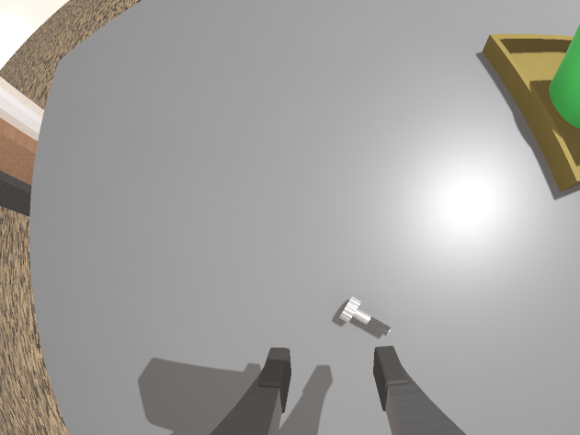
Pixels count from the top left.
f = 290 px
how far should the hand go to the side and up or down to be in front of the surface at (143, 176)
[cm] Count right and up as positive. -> -12.5, +6.6
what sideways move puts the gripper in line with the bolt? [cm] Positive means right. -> +1.5
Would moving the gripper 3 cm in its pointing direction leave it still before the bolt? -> yes
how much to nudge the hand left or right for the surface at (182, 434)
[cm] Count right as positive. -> -8.8
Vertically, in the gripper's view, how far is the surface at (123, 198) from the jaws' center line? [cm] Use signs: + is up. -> +5.1
